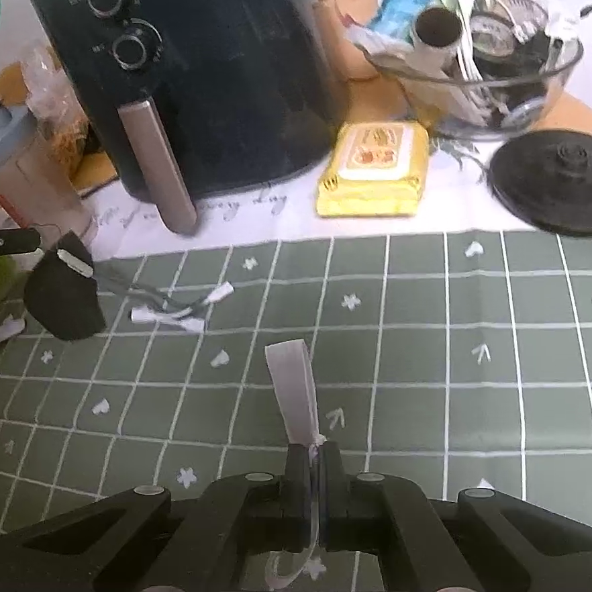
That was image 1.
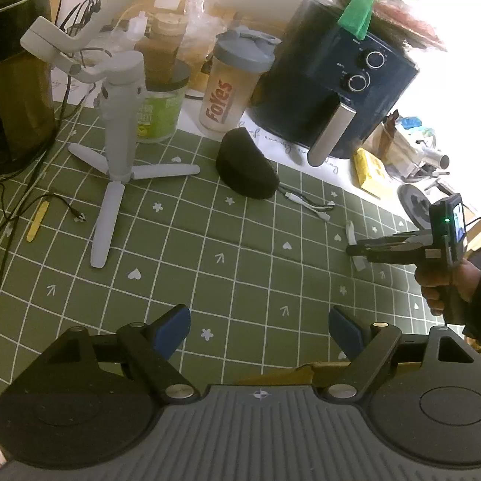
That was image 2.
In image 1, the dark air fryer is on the left.
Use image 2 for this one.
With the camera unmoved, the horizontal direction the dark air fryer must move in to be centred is left.
